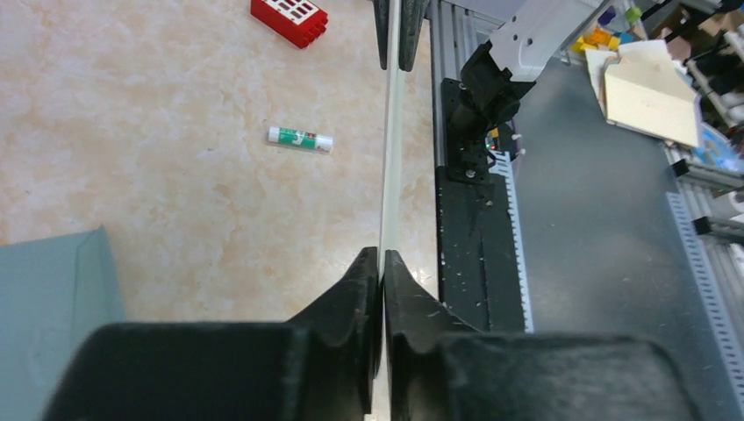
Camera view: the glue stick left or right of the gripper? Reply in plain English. Left.
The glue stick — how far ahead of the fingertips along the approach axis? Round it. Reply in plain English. Approximately 12 inches.
